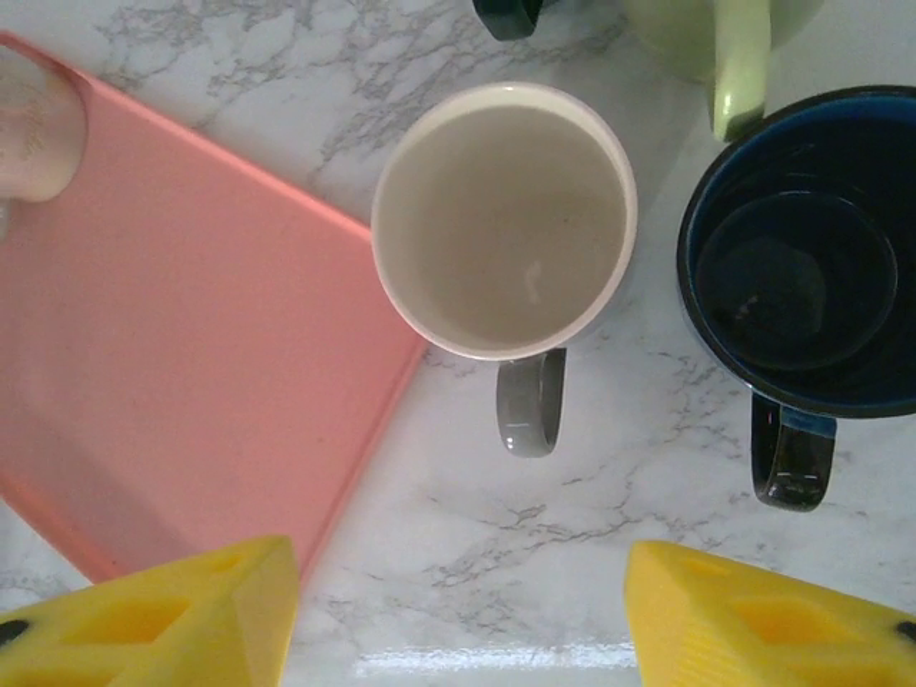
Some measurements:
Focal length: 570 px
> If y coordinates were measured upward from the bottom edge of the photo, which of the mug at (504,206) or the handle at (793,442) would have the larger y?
The mug
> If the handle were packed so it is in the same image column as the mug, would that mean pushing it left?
Yes
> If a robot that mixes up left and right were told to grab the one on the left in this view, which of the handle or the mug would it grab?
The handle
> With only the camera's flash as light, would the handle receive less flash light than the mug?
No
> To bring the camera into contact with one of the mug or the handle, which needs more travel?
The mug
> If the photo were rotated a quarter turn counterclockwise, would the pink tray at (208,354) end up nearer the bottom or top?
Bottom
